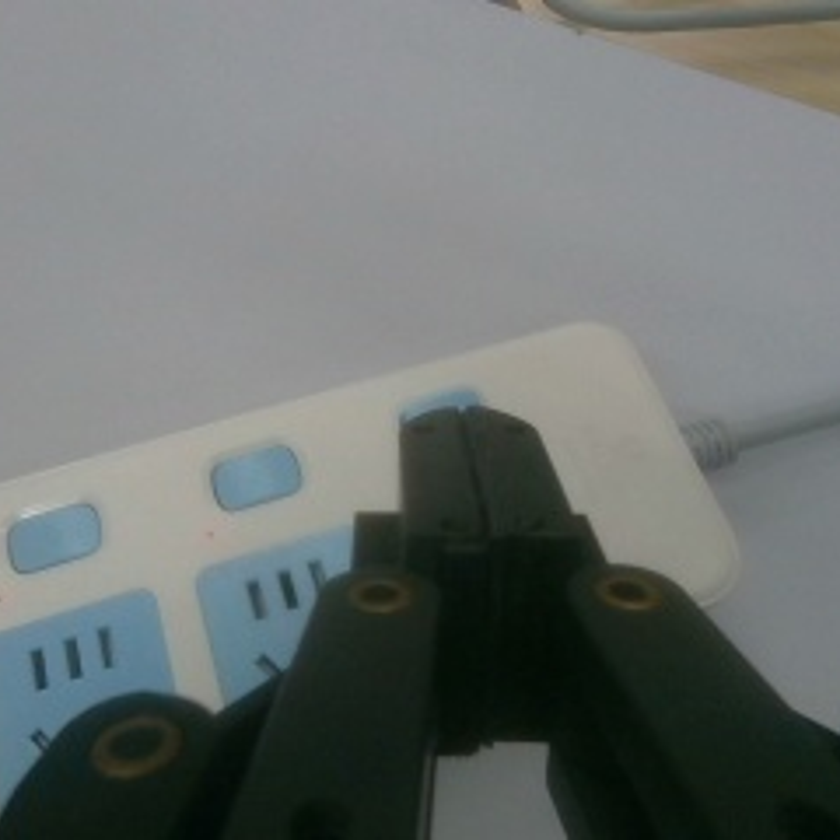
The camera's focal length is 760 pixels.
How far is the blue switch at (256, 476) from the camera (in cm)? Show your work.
Physical span ≈ 1.8 cm
Edge pixels: (213, 489), (297, 465)
Apparent span = √((297 − 213)² + (489 − 465)²) = 87 px
Distance = focal length × physical span ÷ apparent span = 760 × 1.8 ÷ 87 = 15.7 cm
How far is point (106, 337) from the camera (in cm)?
20.8
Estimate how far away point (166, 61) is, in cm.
25.4
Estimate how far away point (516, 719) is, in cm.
8.2
